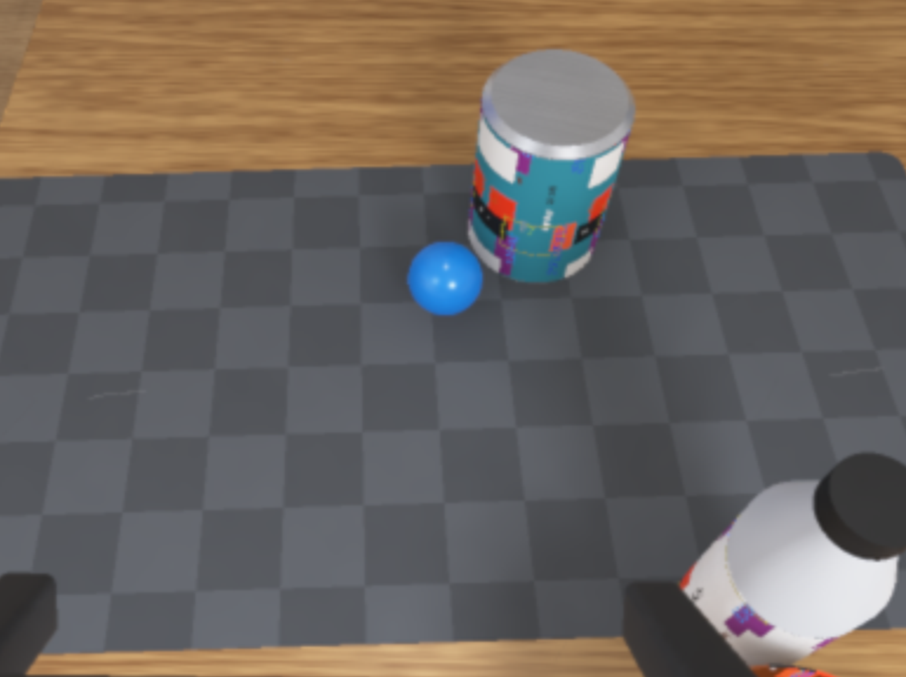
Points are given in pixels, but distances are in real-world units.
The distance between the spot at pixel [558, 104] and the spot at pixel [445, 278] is 103 mm.
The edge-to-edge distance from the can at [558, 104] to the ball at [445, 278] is 12 mm.
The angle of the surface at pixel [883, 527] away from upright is 90 deg.
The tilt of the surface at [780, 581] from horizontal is 68 deg.
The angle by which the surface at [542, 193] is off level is 90 deg.
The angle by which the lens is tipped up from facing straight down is 31 deg.
